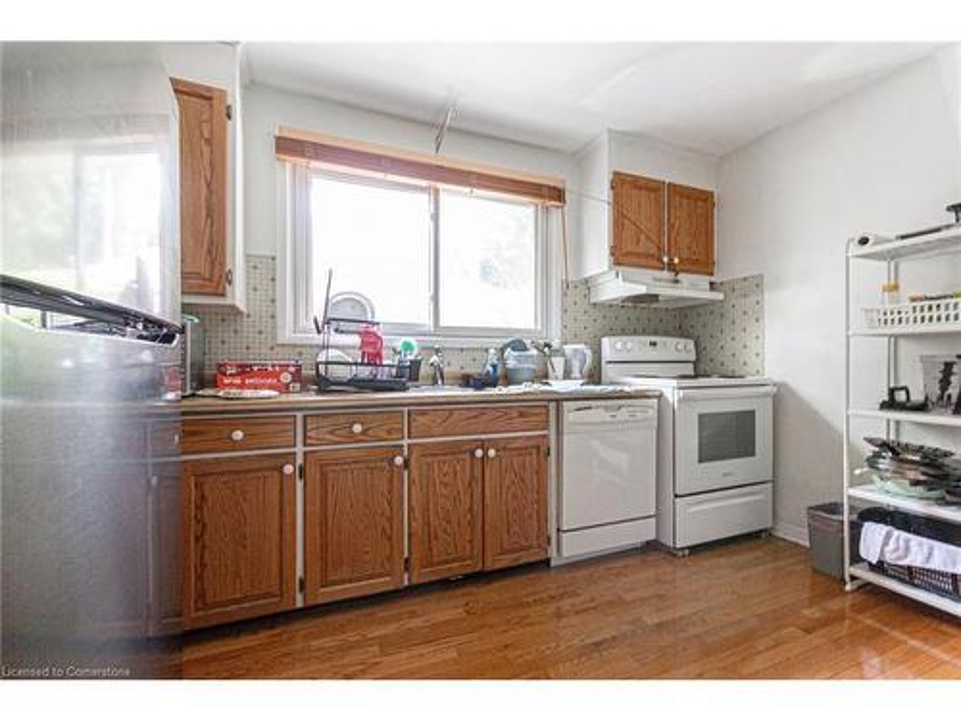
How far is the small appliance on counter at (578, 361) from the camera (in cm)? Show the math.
Opposite edges: (577, 343), (577, 380)
Real size ≈ 22.4 cm
Size in pixels = 380 − 343 = 37 px
Focal length ≈ 420 px
Depth = focal length × real size ÷ size in pixels = 420 × 22.4 ÷ 37 = 254.3 cm
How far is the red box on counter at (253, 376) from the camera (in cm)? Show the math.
Opposite edges: (214, 376), (302, 376)
Real size ≈ 36.9 cm
Size in pixels = 302 − 214 = 88 px
Depth = focal length × real size ÷ size in pixels = 420 × 36.9 ÷ 88 = 176.1 cm
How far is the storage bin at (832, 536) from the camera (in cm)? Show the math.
Opposite edges: (834, 501), (835, 579)
Real size ≈ 35.6 cm
Size in pixels = √((835 − 834)² + (579 − 501)²) = 78 px
Depth = focal length × real size ÷ size in pixels = 420 × 35.6 ÷ 78 = 191.7 cm
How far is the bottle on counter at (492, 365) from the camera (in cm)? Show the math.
Opposite edges: (496, 348), (490, 377)
Real size ≈ 16.6 cm
Size in pixels = √((496 − 490)² + (377 − 348)²) = 30 px
Depth = focal length × real size ÷ size in pixels = 420 × 16.6 ÷ 30 = 232.4 cm
